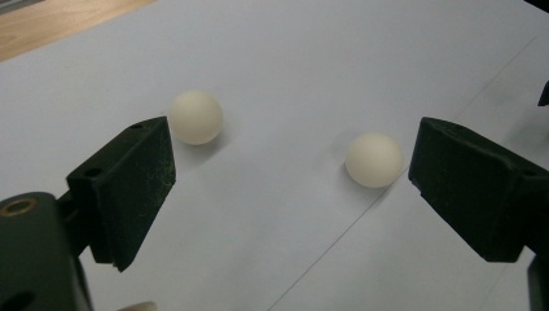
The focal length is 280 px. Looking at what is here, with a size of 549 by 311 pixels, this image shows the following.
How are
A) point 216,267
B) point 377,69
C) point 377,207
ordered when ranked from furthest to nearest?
point 377,69, point 377,207, point 216,267

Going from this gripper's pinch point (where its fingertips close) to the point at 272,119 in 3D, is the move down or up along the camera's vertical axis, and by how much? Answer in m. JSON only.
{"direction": "up", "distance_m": 0.026}

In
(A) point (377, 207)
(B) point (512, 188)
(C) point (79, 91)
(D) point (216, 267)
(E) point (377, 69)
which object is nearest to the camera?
(B) point (512, 188)

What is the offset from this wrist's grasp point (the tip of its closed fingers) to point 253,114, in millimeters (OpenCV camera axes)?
(-23, -30, 133)

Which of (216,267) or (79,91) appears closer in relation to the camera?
(216,267)

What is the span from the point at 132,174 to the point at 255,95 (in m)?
0.188

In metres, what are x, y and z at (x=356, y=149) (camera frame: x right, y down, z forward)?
(0.057, -0.004, 0.196)

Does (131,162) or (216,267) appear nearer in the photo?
(131,162)

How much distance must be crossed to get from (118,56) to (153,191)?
0.232m

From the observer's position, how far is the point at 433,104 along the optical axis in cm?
26.6

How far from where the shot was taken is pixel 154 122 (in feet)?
0.291

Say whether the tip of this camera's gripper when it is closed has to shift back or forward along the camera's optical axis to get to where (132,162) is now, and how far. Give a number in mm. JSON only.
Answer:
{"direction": "back", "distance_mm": 34}

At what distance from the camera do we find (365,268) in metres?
0.189

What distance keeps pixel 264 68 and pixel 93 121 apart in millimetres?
153

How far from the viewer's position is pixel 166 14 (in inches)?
11.56

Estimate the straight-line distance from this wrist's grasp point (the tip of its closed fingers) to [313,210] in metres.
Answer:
0.110

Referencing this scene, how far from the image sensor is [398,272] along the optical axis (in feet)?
0.621

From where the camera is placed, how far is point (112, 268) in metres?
0.174

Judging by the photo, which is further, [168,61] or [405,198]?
[168,61]

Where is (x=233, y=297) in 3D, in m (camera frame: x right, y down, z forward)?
(-0.025, 0.087, 0.173)

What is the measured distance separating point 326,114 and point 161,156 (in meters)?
0.183

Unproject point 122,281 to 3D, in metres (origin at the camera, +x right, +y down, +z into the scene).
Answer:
(-0.093, 0.077, 0.171)

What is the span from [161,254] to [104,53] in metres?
0.198

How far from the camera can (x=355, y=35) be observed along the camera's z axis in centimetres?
30.4

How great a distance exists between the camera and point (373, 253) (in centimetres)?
19.4

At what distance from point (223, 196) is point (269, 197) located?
3.4 centimetres

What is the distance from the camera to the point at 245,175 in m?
0.213
